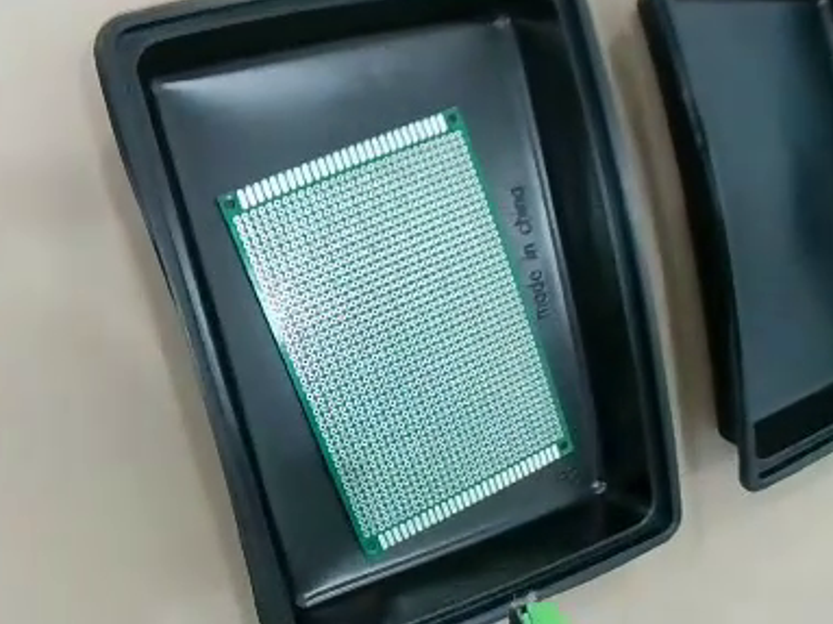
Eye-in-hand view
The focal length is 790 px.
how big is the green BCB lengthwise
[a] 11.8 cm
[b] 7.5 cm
a
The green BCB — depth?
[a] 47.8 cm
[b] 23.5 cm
b
